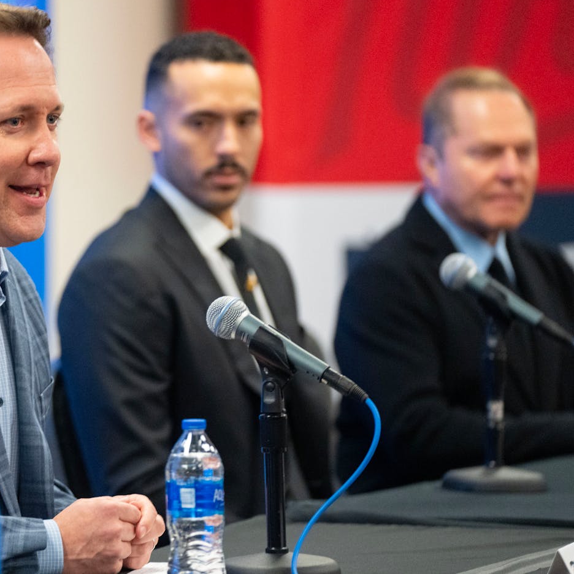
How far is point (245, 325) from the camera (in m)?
4.409
